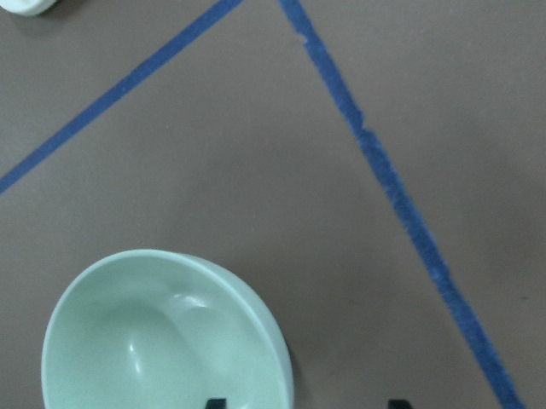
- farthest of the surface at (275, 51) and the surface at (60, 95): the surface at (60, 95)
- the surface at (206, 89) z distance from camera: 9.1 inches
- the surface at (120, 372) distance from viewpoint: 9.2 inches
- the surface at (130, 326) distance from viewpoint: 9.2 inches
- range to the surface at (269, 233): 8.7 inches
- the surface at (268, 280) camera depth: 8.7 inches
